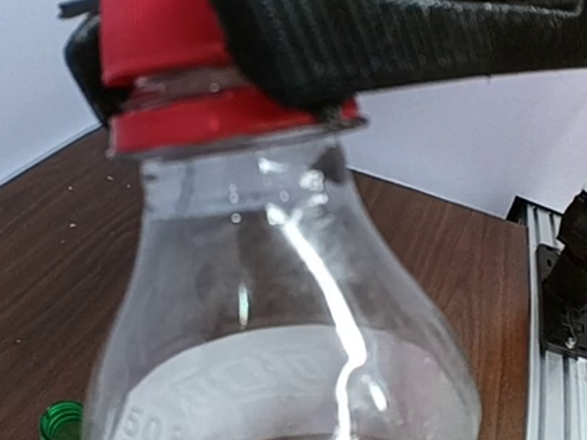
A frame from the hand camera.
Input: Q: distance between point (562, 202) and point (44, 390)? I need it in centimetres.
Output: about 74.1 cm
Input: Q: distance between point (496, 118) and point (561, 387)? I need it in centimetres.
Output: about 40.1 cm
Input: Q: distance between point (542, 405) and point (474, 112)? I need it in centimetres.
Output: about 43.2 cm
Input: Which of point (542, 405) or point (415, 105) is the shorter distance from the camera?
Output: point (542, 405)
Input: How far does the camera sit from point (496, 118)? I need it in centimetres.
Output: about 64.7 cm
